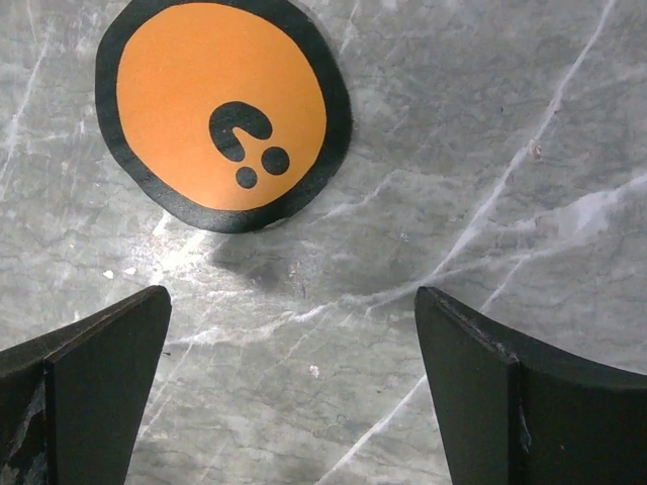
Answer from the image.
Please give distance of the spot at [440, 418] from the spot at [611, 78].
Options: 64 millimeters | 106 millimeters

106 millimeters

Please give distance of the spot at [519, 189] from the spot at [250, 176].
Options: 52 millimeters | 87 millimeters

87 millimeters

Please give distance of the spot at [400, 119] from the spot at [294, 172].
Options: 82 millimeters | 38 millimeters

38 millimeters

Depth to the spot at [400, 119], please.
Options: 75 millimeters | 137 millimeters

137 millimeters

